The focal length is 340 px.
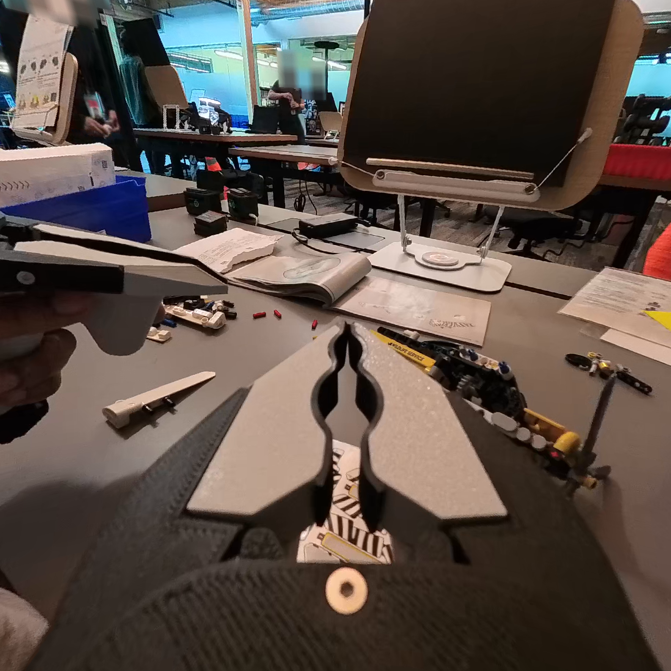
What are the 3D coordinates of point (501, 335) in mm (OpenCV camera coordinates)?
(198, 3, 392)

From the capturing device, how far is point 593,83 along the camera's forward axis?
0.399m

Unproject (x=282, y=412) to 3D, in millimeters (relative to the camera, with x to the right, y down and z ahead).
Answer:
(-13, 20, 87)

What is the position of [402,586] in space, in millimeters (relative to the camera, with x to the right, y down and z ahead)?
(10, 37, 48)

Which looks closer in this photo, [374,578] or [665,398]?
[374,578]

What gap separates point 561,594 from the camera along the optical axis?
0.049m

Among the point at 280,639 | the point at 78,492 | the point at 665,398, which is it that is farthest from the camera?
the point at 665,398

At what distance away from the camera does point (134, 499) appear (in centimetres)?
6.6

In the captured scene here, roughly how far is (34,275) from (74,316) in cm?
3.5

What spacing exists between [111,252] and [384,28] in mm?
491

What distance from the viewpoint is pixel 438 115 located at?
456 millimetres

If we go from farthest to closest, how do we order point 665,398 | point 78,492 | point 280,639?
point 665,398 → point 78,492 → point 280,639

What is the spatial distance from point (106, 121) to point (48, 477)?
1865 mm

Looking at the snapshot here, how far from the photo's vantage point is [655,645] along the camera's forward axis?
0.146 metres

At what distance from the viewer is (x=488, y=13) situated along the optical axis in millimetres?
440

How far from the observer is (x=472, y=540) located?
5.7 cm

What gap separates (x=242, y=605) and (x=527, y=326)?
44.7 cm

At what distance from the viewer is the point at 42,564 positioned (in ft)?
0.584

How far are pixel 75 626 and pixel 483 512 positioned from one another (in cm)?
6.8

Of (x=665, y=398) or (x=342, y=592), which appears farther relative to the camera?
(x=665, y=398)

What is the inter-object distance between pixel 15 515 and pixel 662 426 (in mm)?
467

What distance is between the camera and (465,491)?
0.065 meters

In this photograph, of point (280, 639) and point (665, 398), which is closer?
point (280, 639)
